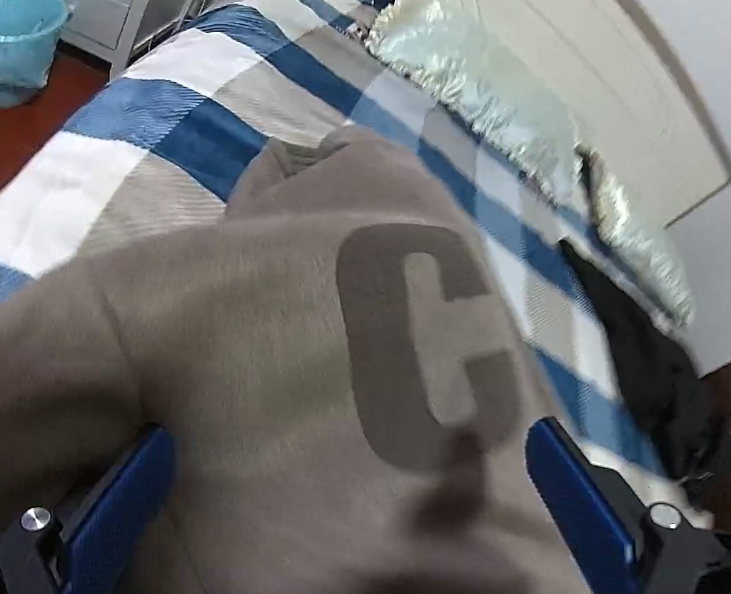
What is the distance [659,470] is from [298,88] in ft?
3.691

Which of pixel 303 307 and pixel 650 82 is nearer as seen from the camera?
pixel 303 307

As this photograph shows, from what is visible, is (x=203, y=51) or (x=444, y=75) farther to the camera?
(x=444, y=75)

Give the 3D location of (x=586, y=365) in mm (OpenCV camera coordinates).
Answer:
(457, 138, 813)

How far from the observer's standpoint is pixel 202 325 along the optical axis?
11.5 centimetres

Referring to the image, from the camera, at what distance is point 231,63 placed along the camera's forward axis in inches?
21.84

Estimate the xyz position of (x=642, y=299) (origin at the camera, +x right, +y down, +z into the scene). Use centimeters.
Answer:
(90.2, 0.3, 122.0)

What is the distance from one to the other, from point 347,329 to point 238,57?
605mm

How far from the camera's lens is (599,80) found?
118.2 centimetres

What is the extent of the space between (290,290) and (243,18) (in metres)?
0.722

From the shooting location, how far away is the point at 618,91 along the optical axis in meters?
1.193

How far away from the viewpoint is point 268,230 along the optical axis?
0.139 m

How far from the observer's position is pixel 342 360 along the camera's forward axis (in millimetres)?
131

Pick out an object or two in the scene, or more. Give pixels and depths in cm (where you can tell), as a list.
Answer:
- bed [152, 134]
- black garment [637, 348]: 84.2 cm
- teal bin [13, 45]

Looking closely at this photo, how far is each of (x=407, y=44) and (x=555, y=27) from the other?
56.8cm

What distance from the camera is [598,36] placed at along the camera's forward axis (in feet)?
3.486

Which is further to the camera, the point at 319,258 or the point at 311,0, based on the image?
the point at 311,0

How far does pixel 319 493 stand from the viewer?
0.114m
